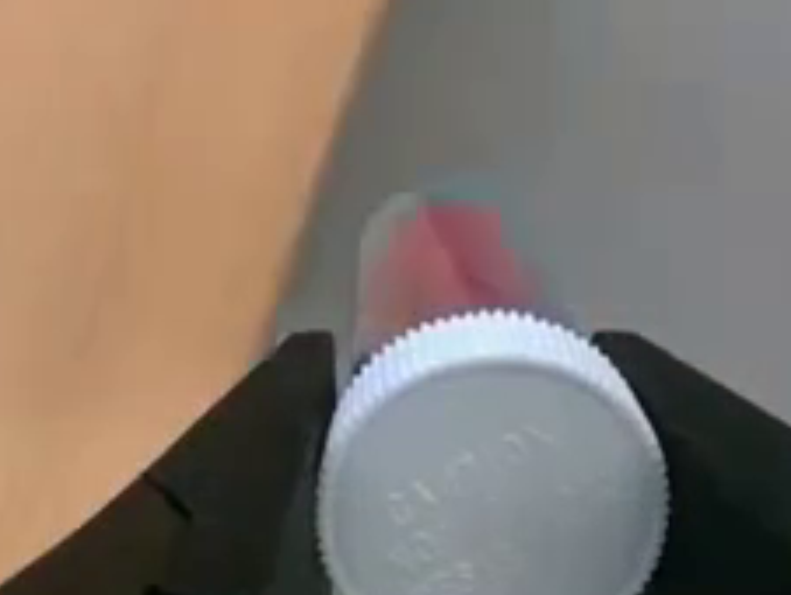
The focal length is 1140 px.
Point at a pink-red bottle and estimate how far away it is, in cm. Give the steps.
Pixel: (491, 491)
Edges: (337, 406), (664, 467)
Apparent size = sqrt((664 - 337)**2 + (467 - 406)**2) = 333 px
Actual size ~ 2.4 cm
Depth = focal length * actual size / apparent size = 1140 * 2.4 / 333 = 8.2 cm
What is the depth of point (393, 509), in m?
0.082
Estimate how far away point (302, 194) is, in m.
0.184
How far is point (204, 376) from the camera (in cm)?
18.5
